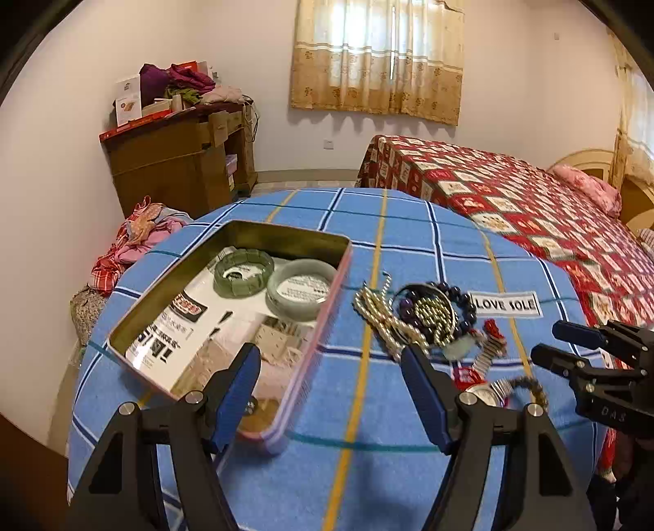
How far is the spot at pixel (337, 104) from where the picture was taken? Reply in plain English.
It's 169.4 centimeters away.
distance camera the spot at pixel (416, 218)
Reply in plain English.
I'd say 36.3 centimeters.
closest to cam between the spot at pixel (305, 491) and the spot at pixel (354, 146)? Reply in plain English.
the spot at pixel (305, 491)
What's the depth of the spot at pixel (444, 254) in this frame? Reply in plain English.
Around 30.0 centimeters.
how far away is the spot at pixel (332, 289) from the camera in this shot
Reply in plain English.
19.2 centimeters, roughly.
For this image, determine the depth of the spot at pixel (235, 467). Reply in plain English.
12.1 centimeters.
